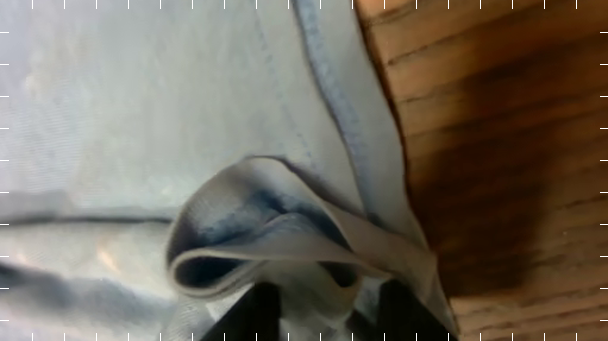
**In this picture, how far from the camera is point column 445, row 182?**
approximately 87 mm

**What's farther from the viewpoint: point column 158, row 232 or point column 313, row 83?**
point column 158, row 232

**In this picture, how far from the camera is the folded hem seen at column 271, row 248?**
approximately 93 mm

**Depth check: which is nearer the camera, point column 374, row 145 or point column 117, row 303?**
point column 374, row 145

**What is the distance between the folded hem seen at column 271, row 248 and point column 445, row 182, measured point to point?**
approximately 43 mm

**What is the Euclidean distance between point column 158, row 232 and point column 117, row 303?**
approximately 36 mm

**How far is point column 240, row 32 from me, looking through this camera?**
approximately 88 mm

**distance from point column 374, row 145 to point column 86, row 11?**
approximately 81 mm

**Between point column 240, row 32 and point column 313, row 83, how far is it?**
approximately 21 mm

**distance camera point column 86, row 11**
approximately 101 mm

